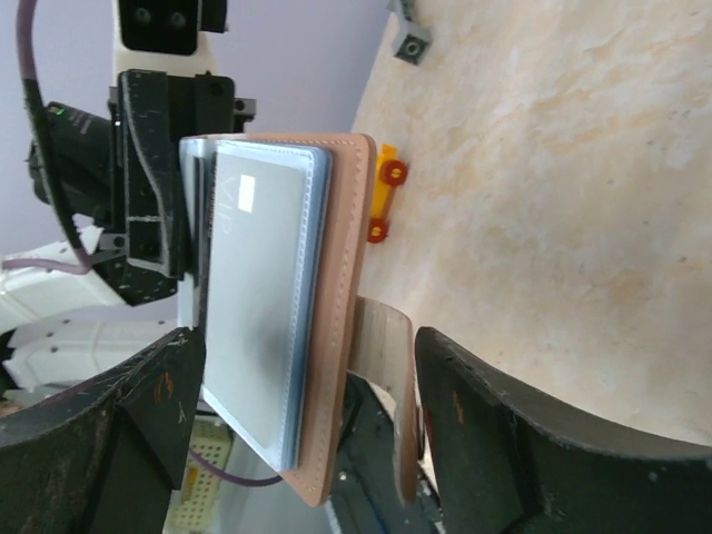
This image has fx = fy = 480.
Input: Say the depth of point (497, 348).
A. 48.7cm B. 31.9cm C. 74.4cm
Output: B.
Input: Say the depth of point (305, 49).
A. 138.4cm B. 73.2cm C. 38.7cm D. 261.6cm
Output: B.
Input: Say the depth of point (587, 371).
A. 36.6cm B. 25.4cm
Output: B.
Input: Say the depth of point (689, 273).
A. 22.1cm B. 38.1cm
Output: A.
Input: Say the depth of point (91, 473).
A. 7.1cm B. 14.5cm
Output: A.
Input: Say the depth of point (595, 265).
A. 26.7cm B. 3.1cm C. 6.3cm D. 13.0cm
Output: A.
